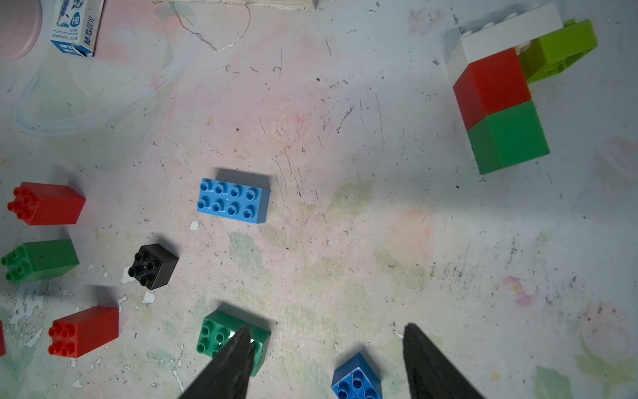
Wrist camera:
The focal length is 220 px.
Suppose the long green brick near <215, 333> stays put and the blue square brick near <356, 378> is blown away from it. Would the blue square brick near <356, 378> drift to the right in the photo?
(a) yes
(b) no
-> a
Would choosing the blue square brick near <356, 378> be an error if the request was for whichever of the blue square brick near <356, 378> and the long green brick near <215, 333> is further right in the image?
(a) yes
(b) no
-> b
